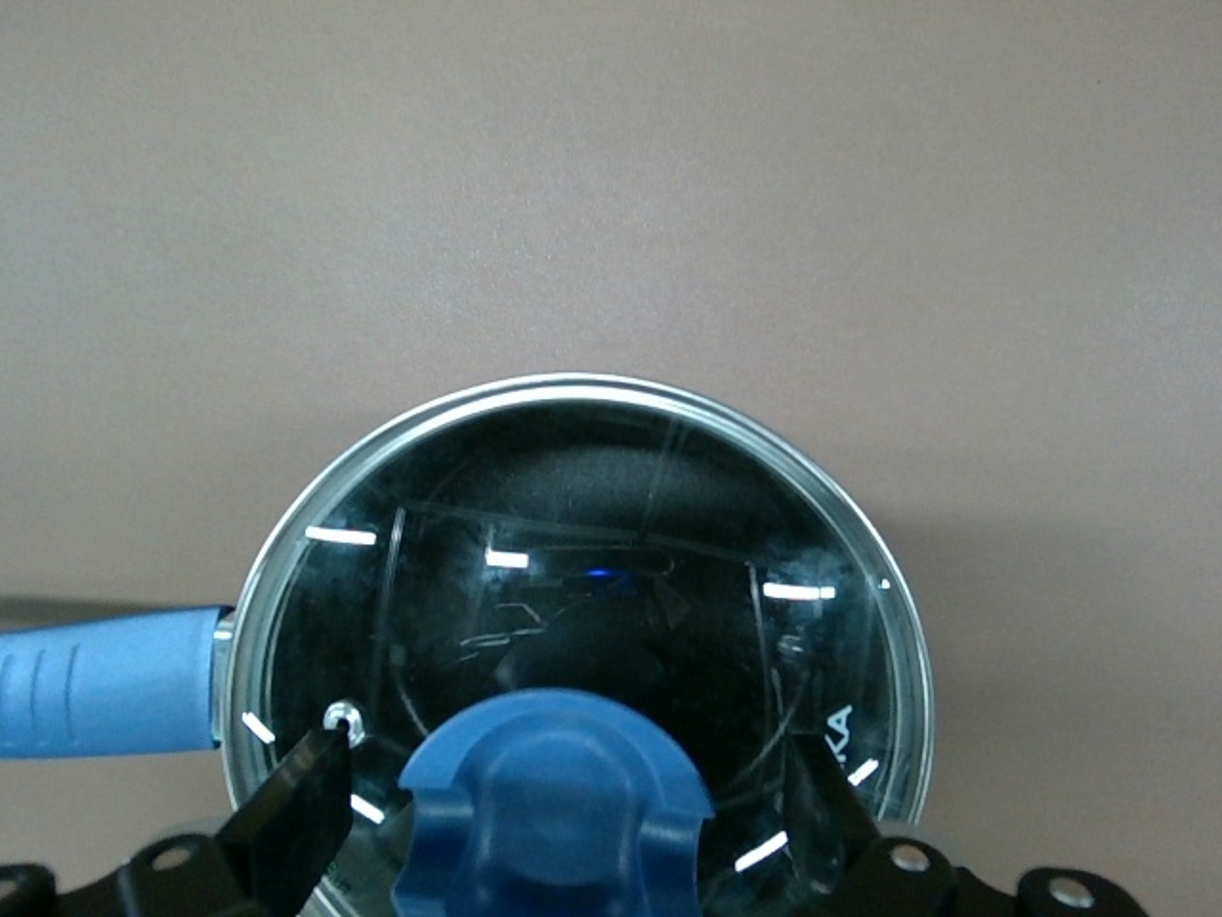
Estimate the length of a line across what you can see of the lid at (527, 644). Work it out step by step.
True size ≈ 16.8 cm
Edge pixels: (235, 644), (923, 644)
Size in the image = 923 - 235 = 688 px
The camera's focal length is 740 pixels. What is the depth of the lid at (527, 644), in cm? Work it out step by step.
Distance from the camera = focal length · true size / size in the image = 740 · 16.8 / 688 = 18.1 cm
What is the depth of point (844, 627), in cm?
18.0
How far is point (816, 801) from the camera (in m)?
0.124
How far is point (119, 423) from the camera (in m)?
0.265
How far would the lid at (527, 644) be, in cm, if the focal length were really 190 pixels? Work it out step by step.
Distance from the camera = focal length · true size / size in the image = 190 · 16.8 / 688 = 4.6 cm
